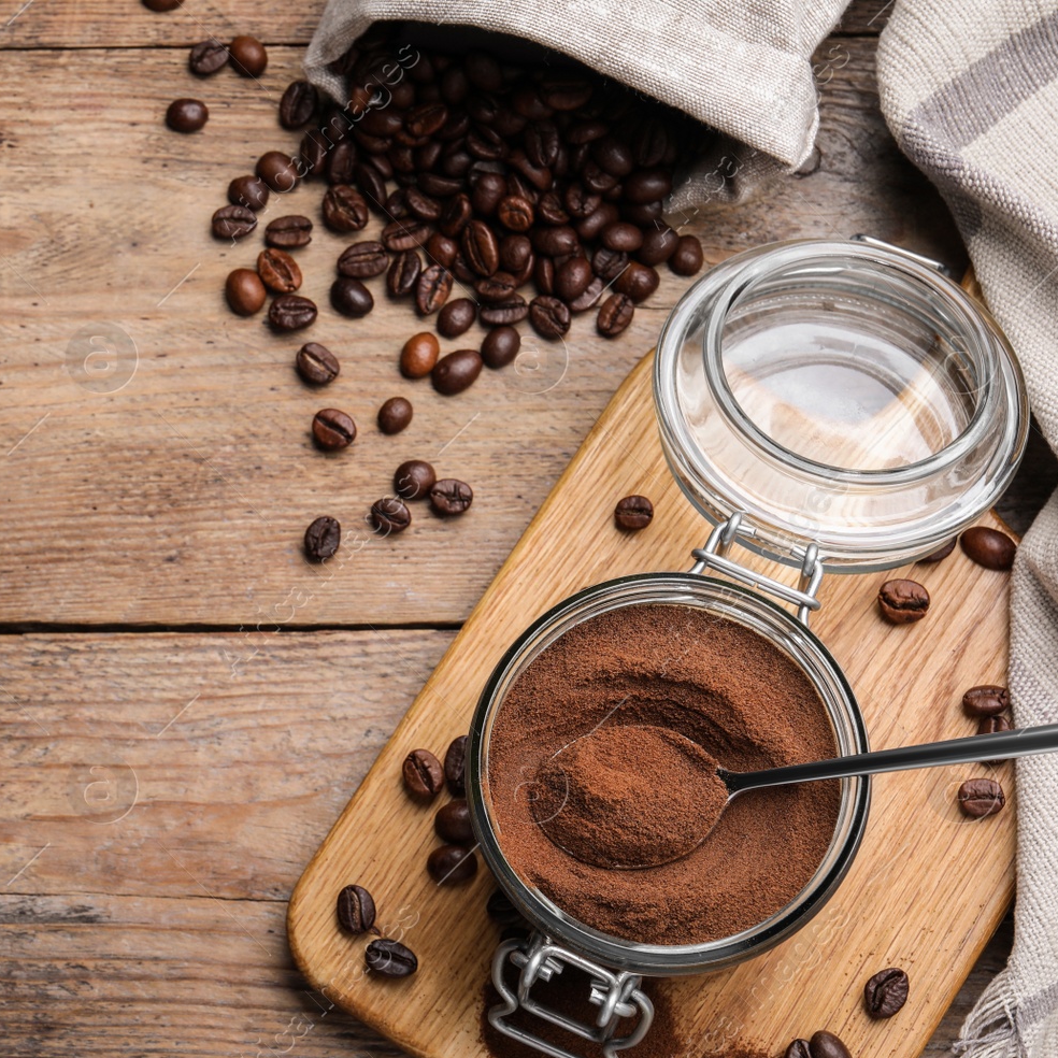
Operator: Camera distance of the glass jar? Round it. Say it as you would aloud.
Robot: thirty-seven centimetres
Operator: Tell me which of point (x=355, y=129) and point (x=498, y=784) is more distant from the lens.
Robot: point (x=355, y=129)
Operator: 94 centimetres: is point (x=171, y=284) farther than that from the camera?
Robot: no
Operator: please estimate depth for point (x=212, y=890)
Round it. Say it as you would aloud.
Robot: forty-two centimetres
